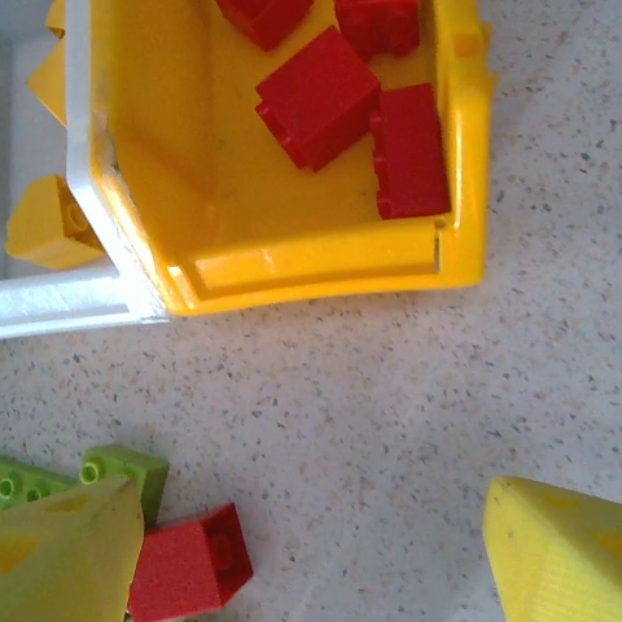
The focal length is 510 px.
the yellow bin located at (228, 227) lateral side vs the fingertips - left
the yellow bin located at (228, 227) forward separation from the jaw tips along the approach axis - 6 in
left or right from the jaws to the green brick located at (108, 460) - left
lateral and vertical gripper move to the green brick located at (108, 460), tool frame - 3 in left, 3 in down
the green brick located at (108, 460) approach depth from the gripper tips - 4 in
